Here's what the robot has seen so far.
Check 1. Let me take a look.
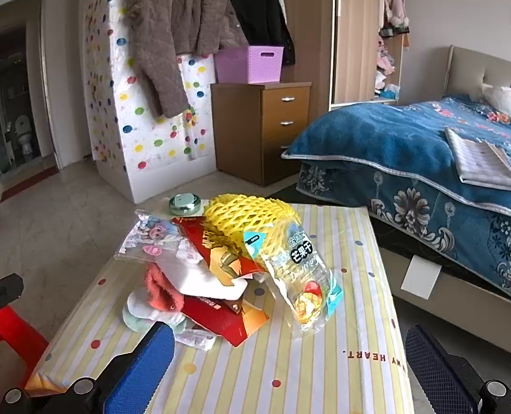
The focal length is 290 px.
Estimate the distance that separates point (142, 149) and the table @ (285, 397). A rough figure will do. Just about 152 centimetres.
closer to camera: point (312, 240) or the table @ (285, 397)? The table @ (285, 397) is closer to the camera.
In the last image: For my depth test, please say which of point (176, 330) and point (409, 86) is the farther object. It's point (409, 86).
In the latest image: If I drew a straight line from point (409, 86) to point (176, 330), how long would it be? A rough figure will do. Roughly 264 centimetres.
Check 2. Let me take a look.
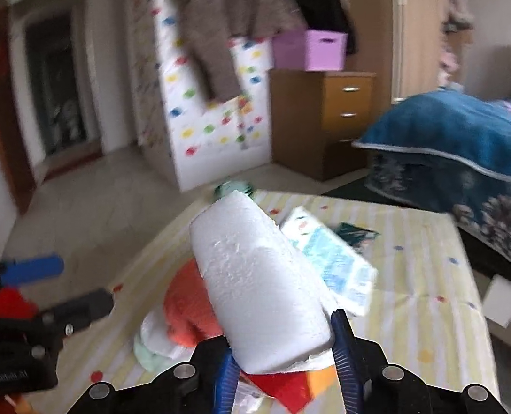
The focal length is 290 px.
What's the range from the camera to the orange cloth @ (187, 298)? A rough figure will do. Close to 19 centimetres.
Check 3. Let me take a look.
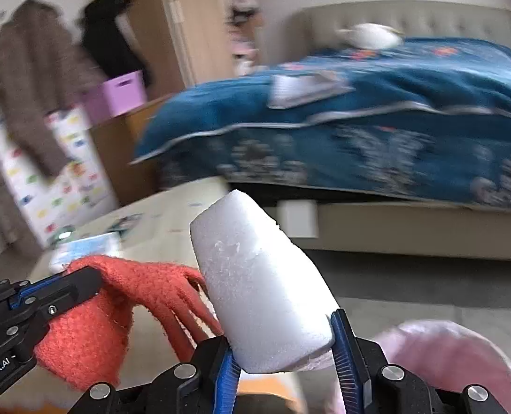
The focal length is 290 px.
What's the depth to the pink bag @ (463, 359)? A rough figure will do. Somewhere near 30 centimetres.
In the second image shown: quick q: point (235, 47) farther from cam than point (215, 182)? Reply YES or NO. NO
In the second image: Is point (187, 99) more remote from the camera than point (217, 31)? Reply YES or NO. YES
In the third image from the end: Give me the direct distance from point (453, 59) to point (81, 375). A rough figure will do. Somewhere around 271 centimetres.
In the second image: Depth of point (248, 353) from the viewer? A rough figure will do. Maybe 9 centimetres.
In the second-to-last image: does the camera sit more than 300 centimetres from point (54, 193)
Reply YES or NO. NO
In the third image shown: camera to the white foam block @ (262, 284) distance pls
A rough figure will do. Around 9 centimetres.
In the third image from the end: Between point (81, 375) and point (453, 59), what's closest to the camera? Point (81, 375) sits closer.
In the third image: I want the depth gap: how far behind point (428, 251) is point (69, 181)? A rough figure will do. Around 86 centimetres, I think.
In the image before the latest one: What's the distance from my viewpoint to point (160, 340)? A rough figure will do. Close to 23 centimetres.
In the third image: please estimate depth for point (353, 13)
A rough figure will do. Somewhere near 186 centimetres.
